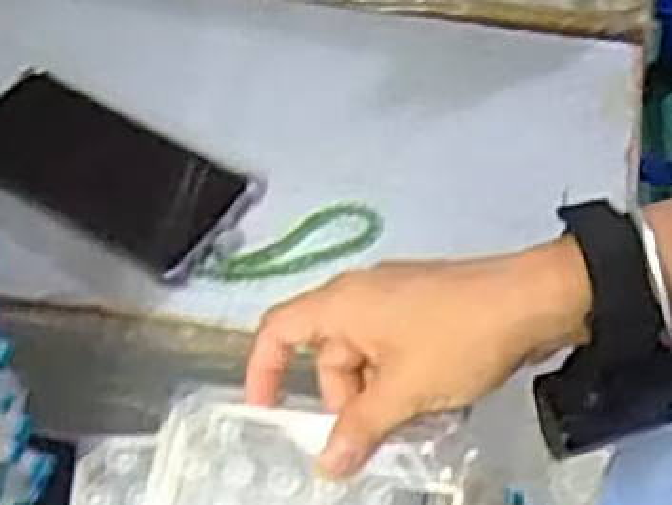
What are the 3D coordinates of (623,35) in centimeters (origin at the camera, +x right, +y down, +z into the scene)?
(18.1, -13.7, 72.9)

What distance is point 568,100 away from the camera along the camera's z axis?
702 mm

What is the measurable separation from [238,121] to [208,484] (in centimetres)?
26.9

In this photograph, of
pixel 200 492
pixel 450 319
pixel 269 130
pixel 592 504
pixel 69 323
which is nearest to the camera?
pixel 450 319

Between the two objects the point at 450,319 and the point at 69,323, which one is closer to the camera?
the point at 450,319

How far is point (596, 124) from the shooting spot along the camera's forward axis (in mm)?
692

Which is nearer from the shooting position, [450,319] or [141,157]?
[450,319]

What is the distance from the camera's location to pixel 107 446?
529mm

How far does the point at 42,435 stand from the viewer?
58.3cm

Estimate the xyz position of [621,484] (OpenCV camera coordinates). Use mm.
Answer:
(128, 104, 530)

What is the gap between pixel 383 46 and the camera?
738 millimetres

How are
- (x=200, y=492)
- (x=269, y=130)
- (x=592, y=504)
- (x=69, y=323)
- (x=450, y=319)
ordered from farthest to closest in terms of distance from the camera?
1. (x=269, y=130)
2. (x=69, y=323)
3. (x=592, y=504)
4. (x=200, y=492)
5. (x=450, y=319)

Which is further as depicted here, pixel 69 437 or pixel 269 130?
pixel 269 130

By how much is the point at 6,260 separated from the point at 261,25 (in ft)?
0.714

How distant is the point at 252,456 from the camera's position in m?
0.494

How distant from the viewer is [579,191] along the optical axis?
2.228 ft

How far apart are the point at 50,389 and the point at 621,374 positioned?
0.942 ft

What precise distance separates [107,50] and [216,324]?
210 millimetres

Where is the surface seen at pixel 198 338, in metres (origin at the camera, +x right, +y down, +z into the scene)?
(-0.071, 0.044, 0.624)

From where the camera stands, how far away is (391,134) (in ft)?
2.304

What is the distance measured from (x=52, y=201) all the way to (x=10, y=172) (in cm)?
3.3

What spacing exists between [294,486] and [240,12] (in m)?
0.364

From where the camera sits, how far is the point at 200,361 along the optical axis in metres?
0.618
